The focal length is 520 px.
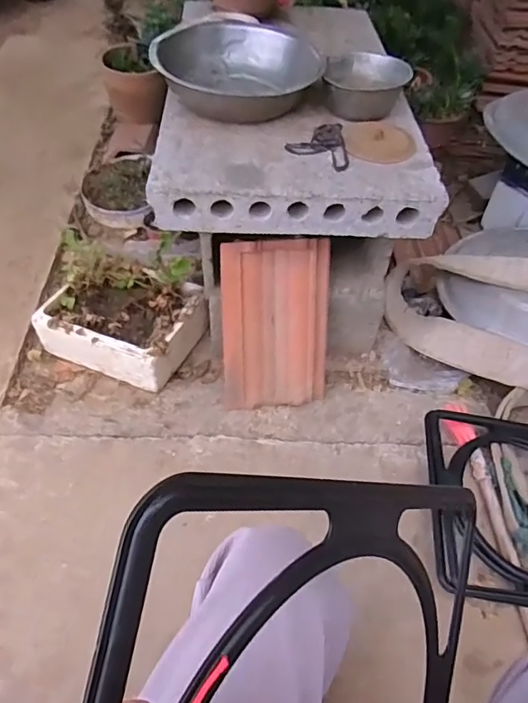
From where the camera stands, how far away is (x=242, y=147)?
3.090 ft

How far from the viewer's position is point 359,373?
1.179m

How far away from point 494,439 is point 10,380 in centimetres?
99.0

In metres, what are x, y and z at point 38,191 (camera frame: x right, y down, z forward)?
(-0.675, -0.479, 1.557)

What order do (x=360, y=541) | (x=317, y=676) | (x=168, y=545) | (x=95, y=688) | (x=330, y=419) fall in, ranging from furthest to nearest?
(x=330, y=419) → (x=168, y=545) → (x=317, y=676) → (x=360, y=541) → (x=95, y=688)

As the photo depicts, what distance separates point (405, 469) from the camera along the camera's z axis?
1003 millimetres

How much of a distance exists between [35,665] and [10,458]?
34.0cm

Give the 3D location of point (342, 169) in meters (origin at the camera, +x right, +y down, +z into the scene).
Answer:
(0.136, -0.314, 0.897)

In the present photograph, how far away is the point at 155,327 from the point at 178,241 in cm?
34.9

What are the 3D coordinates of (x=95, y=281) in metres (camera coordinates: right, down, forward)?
(-0.373, -0.156, 1.157)

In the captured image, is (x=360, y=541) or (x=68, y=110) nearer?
(x=360, y=541)

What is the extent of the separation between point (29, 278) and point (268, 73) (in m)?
0.728

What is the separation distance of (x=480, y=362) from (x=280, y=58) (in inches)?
30.14

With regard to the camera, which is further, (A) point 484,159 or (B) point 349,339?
(A) point 484,159

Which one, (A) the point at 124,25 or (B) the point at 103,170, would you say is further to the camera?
(A) the point at 124,25

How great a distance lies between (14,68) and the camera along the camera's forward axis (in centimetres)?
195.9

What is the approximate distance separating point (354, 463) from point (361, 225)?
0.444 metres

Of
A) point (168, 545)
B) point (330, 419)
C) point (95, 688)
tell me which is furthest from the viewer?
point (330, 419)

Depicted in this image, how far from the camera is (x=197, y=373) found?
3.760 feet

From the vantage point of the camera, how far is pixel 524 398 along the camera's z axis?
3.677 feet

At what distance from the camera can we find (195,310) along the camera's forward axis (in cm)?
113.3

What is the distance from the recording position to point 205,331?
1.182 metres

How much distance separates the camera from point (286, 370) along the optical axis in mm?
1064
